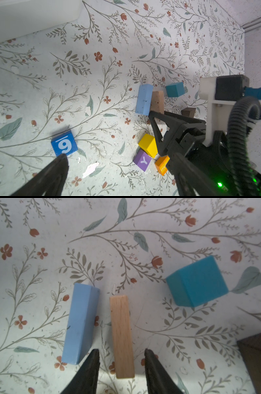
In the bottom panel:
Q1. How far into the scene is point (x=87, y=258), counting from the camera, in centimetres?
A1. 11.6 cm

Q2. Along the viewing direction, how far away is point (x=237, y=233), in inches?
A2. 4.6 in

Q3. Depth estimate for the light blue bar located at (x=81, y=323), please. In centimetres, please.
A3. 8.5 cm

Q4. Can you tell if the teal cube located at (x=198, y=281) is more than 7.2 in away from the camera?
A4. no

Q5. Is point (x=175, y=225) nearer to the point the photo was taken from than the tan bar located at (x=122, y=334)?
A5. no

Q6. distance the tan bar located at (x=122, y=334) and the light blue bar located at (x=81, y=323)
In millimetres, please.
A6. 33 mm

